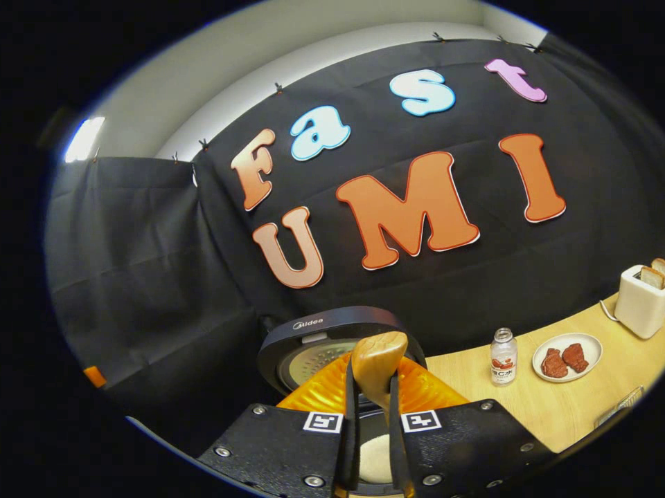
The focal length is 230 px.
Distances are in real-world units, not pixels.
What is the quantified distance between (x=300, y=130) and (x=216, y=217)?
0.617 meters

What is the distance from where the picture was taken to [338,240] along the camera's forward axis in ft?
2.379

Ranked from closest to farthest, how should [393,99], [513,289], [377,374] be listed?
[377,374] < [513,289] < [393,99]

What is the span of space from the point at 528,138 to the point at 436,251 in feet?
1.744

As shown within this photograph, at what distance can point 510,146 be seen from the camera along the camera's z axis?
430 mm

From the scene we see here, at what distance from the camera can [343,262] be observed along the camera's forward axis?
73.5 centimetres

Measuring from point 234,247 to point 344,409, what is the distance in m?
1.033

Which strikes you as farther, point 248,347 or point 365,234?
point 248,347

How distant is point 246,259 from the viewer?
0.979 m

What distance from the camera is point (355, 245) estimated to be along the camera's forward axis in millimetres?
703

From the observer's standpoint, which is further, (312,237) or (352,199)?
(312,237)

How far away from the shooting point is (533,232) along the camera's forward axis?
1.473 ft

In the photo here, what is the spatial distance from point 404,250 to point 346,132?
1.606 feet

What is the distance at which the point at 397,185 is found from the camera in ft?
1.996

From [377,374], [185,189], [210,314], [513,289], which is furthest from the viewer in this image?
[185,189]

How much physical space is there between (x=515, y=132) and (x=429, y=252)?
21.13 inches

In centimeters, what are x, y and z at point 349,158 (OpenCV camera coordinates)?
(4.5, -33.6, 66.6)

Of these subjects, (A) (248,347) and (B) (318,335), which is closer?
(B) (318,335)

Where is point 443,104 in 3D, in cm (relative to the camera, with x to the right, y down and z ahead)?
(32.3, -53.0, 49.4)

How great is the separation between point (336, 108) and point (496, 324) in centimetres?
102.1

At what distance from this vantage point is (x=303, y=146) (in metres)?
0.737

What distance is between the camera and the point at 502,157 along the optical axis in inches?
17.85

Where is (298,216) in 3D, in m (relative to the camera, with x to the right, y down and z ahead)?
(-0.121, -0.128, 0.773)
